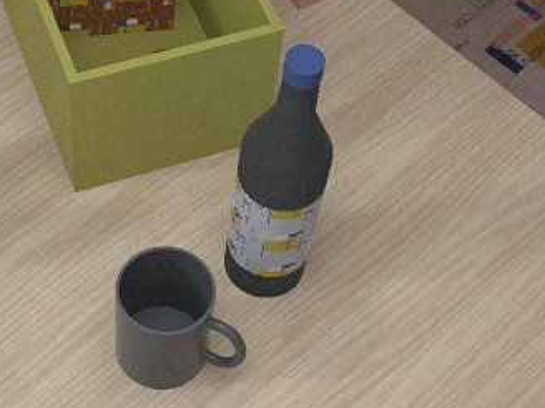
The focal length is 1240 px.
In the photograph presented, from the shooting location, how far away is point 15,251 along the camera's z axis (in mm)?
1152

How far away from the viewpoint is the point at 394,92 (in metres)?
1.30

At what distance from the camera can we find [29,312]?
111.9 cm

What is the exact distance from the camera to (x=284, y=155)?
3.221ft

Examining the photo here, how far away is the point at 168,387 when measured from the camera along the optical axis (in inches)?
42.92

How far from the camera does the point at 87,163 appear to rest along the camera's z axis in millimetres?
1161

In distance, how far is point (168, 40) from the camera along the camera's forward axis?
4.282ft

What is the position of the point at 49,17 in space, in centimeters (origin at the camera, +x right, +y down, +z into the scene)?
(-19.8, -16.6, 108.9)

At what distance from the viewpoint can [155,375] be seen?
1.07 m

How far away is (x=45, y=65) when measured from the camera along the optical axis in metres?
1.15
